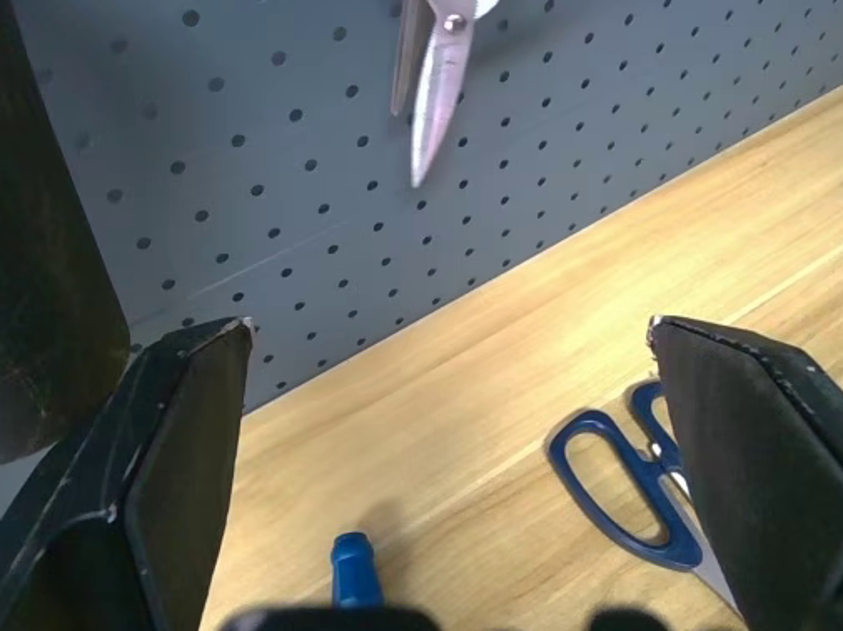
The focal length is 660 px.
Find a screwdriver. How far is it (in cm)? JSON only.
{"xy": [353, 563], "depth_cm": 28.2}
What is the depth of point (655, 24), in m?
0.32
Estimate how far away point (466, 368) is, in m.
0.35
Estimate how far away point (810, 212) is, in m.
0.38
